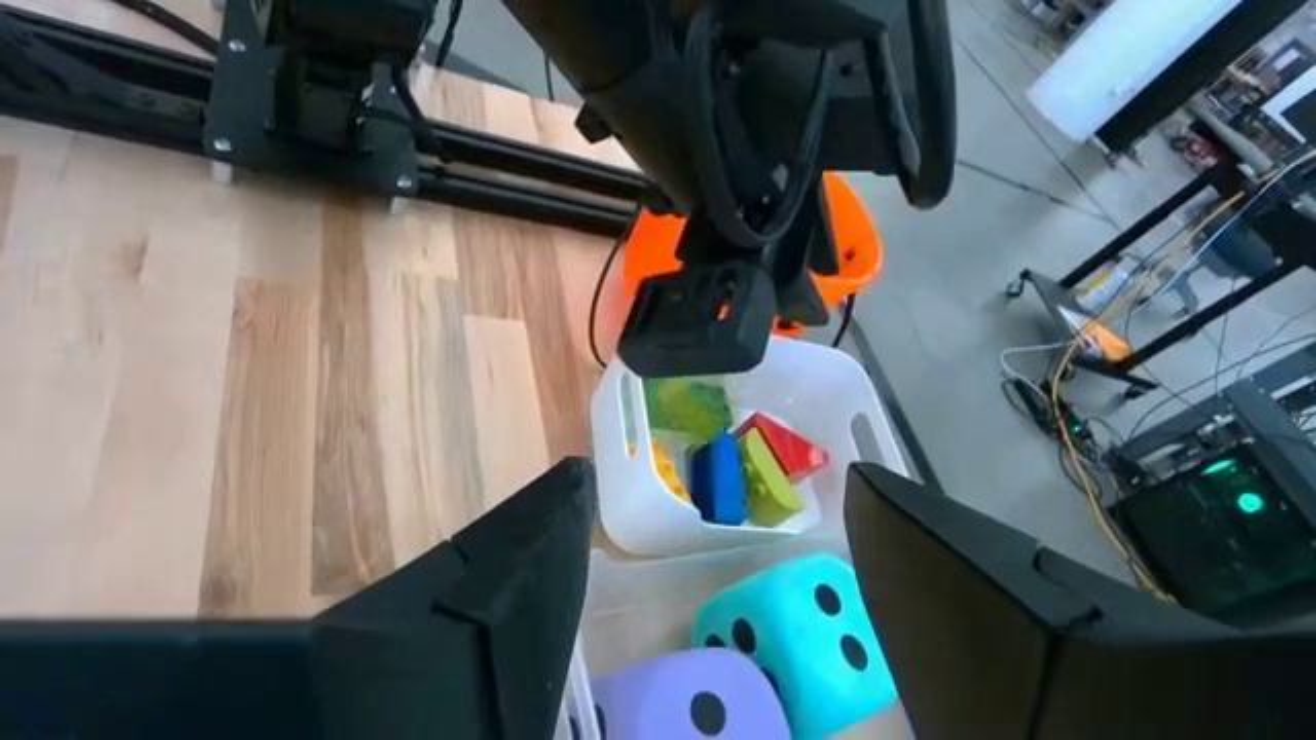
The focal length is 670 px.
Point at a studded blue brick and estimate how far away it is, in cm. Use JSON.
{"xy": [720, 500], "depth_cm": 42.2}
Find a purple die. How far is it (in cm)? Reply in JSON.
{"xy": [691, 695], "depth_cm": 28.2}
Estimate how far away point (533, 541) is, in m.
0.07
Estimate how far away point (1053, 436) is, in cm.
263.8
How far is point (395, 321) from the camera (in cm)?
42.4
